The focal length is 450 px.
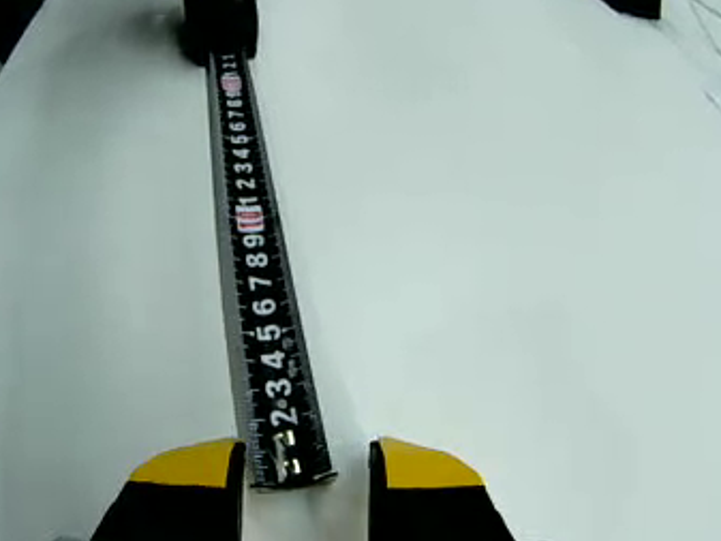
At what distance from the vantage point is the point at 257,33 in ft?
0.866

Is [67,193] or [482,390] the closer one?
[482,390]

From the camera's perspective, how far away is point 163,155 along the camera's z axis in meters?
0.202

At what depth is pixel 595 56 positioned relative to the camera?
0.285m

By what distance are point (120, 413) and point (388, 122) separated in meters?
0.181

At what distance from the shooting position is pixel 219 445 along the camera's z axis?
9.9 cm

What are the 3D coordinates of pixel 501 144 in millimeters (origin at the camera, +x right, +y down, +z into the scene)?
(74, -63, 221)

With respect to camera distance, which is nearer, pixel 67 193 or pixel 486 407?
pixel 486 407

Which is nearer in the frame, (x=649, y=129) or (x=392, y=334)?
(x=392, y=334)

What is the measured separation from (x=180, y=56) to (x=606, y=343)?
0.935 feet

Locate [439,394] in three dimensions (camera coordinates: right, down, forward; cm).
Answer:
(2.8, 4.3, 15.3)

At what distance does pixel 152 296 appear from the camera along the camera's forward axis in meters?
0.162

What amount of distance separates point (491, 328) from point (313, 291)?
69 millimetres

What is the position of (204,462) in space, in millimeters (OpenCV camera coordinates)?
(-33, 44, 91)

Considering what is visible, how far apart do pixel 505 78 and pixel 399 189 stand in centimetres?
12.3

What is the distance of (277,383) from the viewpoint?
14.0 centimetres

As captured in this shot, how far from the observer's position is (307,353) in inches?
5.88

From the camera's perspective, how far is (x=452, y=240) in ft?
0.612

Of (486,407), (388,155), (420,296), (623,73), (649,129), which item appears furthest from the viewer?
(623,73)

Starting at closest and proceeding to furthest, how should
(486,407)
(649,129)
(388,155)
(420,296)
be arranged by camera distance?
(486,407)
(420,296)
(388,155)
(649,129)

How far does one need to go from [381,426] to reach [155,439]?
2.99 inches

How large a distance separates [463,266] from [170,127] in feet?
0.528

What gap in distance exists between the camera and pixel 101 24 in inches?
10.98
